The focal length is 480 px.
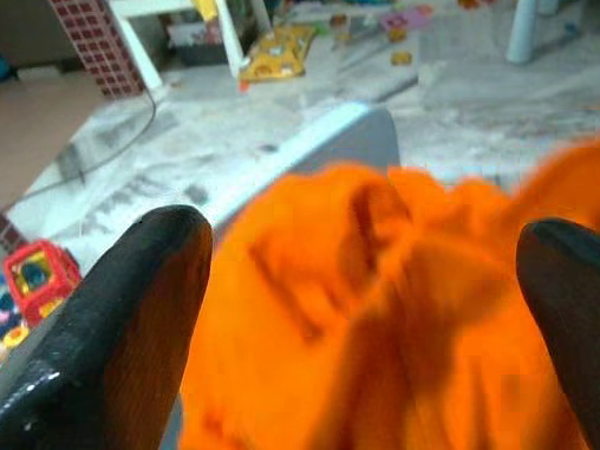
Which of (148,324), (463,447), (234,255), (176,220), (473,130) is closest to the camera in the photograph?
(148,324)

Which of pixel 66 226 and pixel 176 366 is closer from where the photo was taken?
pixel 176 366

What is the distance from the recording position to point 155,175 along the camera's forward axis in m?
1.453

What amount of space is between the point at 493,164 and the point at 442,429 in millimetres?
1160

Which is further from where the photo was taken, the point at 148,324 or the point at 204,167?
the point at 204,167

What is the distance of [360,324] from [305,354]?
0.019 m

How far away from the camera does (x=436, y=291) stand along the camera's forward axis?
0.482 feet

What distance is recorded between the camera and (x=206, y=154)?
1.475m

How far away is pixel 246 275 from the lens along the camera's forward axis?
0.168 metres

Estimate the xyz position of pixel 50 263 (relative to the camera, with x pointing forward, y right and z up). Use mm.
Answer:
(1090, -543, -84)

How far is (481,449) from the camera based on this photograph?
0.126 meters

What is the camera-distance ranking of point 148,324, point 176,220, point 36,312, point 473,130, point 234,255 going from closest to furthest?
point 148,324 → point 176,220 → point 234,255 → point 36,312 → point 473,130

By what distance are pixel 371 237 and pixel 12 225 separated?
4.338 ft

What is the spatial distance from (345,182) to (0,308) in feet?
3.894

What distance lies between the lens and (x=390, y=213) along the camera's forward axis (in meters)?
0.181

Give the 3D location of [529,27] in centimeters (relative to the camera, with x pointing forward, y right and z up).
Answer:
(140.4, 70.9, 60.9)

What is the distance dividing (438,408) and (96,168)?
1577 mm

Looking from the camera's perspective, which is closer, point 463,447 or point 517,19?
point 463,447

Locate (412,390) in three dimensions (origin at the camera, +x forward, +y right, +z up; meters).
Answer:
(0.138, 0.033, -0.048)

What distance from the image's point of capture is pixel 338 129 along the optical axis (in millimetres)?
386

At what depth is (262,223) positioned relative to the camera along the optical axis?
7.20 inches

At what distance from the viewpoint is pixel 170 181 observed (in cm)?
141.2

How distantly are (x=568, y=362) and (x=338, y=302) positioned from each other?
3.34 inches
